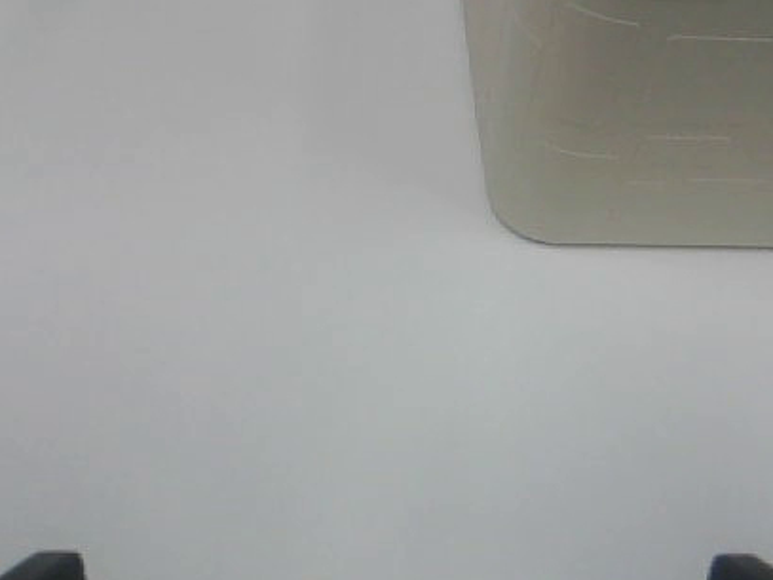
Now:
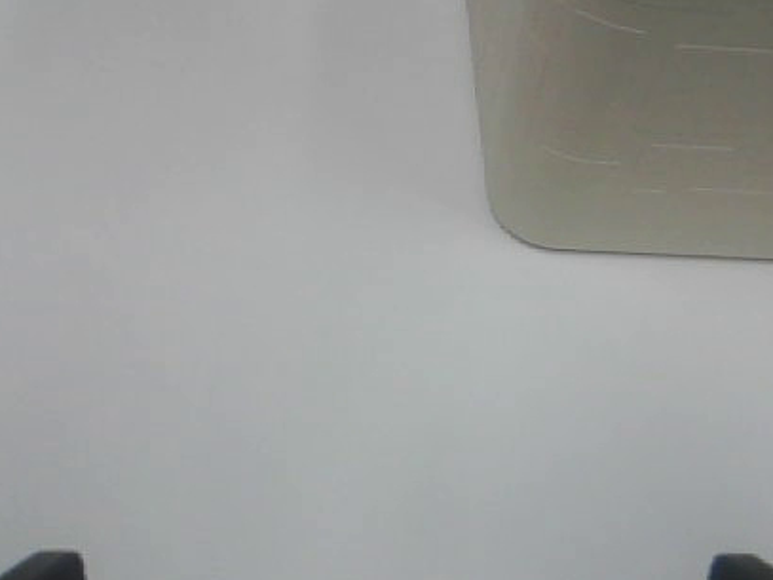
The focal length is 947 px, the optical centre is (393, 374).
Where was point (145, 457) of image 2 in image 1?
[153, 464]
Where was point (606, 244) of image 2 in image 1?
[608, 238]
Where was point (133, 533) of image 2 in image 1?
[144, 540]
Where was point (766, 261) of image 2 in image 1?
[769, 250]
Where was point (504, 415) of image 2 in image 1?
[510, 412]
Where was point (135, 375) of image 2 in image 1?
[141, 383]
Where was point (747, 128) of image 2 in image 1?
[744, 117]
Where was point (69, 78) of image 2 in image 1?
[67, 91]
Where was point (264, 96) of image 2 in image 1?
[262, 102]
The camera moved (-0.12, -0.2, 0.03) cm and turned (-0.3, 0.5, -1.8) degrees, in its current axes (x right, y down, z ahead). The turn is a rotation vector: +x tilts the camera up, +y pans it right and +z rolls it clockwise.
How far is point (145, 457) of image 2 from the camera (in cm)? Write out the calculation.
Match in image 1: (153, 464)
Lens distortion: small
With the camera's turn undone = (153, 464) rotated by (0.3, -0.5, 1.8) degrees = (142, 451)
Disparity in y = 451 - 457 = -6 px, too small to triangulate
Estimated depth ~ 38.5 cm
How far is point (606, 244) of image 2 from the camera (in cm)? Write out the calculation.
Match in image 1: (608, 238)
Lens distortion: small
With the camera's turn undone = (608, 238) rotated by (0.3, -0.5, 1.8) degrees = (604, 240)
Disparity in y = 240 - 244 = -4 px, too small to triangulate
Estimated depth ~ 45.1 cm
